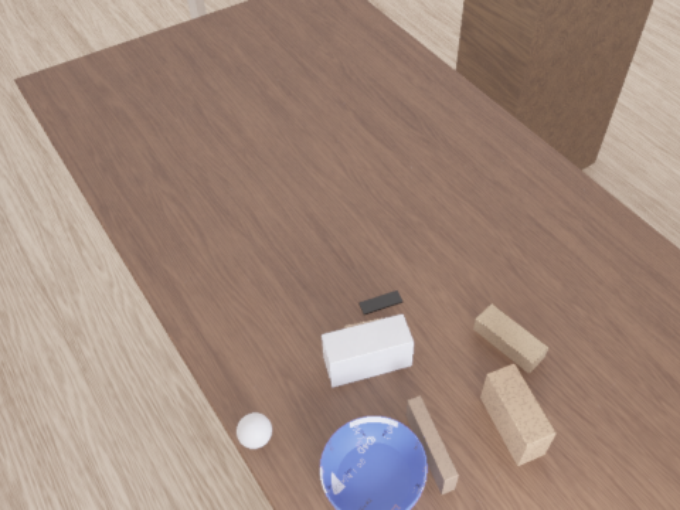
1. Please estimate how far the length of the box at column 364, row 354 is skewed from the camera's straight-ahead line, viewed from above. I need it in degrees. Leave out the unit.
78
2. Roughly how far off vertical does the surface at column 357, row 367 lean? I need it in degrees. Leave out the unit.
0
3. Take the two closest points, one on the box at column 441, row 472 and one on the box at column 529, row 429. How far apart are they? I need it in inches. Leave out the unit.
3.4
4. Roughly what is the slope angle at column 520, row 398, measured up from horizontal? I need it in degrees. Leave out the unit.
0
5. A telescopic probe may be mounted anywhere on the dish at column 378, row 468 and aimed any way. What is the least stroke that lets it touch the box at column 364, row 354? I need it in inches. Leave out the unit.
2.9
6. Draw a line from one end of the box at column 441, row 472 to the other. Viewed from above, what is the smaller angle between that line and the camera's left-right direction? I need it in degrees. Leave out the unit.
70
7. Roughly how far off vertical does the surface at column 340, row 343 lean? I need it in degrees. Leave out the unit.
90
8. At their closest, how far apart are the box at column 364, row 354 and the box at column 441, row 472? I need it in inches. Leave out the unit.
2.7
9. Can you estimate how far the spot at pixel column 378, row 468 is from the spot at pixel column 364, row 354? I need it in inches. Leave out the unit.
5.5
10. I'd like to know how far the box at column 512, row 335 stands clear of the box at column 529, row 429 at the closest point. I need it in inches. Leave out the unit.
1.5
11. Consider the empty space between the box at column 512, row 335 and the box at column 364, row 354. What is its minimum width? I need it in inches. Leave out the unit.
4.1
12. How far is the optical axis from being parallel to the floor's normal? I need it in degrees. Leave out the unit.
38
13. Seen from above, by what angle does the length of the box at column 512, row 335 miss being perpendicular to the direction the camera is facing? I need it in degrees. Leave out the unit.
48
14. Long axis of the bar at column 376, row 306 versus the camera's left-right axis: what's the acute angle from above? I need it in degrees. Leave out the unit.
19
